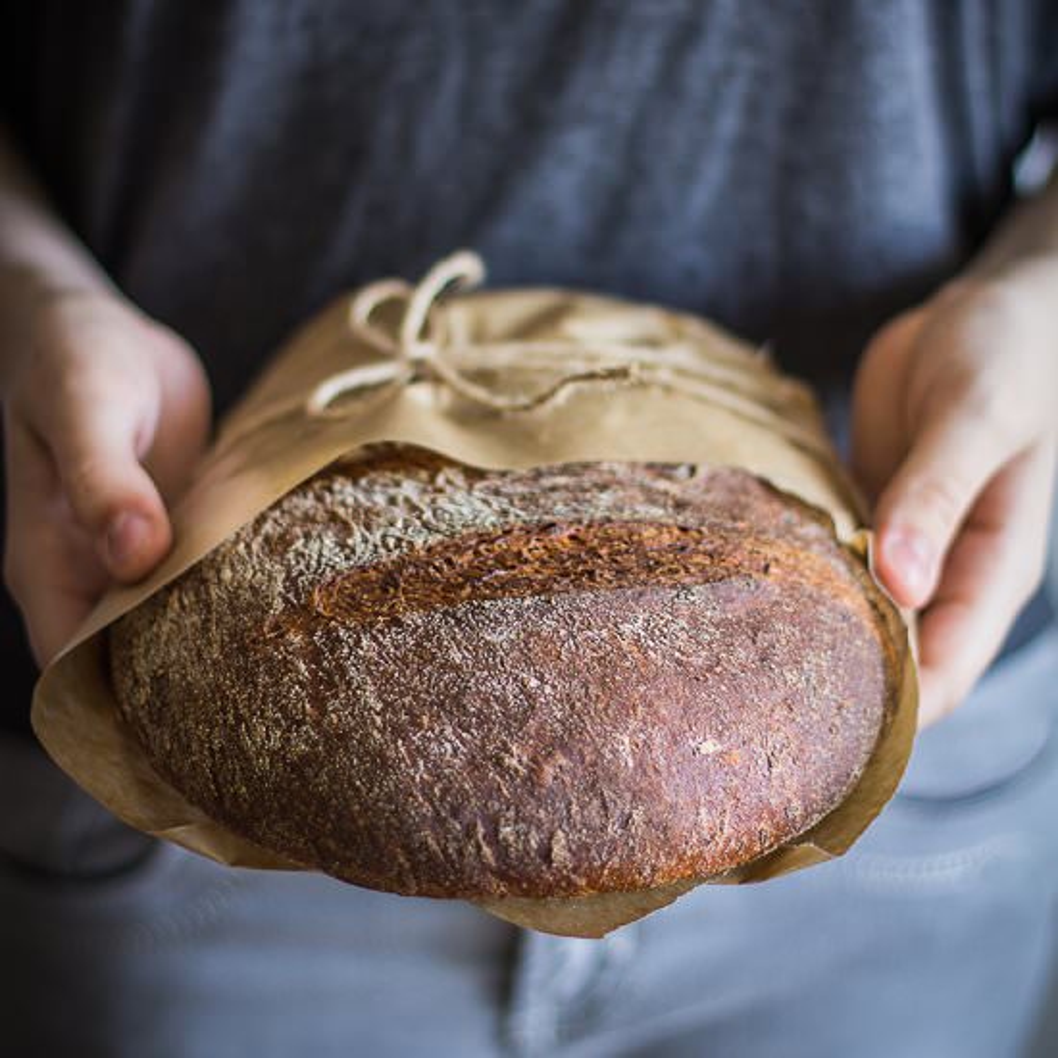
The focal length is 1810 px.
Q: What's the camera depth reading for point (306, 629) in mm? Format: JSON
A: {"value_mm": 467}
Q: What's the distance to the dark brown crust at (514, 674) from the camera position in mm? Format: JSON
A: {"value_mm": 455}
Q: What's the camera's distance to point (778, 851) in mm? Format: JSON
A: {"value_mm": 476}
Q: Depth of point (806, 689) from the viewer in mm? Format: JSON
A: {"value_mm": 470}
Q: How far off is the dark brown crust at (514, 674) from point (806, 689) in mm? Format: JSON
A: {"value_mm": 77}
